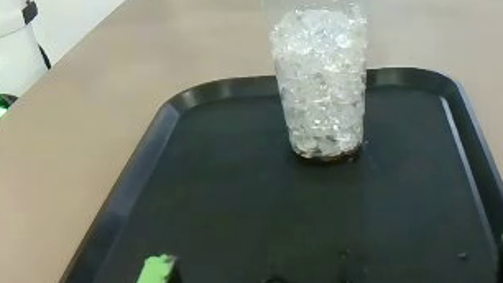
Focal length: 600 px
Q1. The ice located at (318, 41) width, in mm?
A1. ~57mm

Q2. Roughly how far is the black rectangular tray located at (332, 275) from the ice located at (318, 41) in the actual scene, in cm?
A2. ~14.5cm

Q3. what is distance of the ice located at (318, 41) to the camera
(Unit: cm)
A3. ~37.5cm

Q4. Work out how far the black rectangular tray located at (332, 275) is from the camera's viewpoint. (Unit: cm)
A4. ~30.6cm

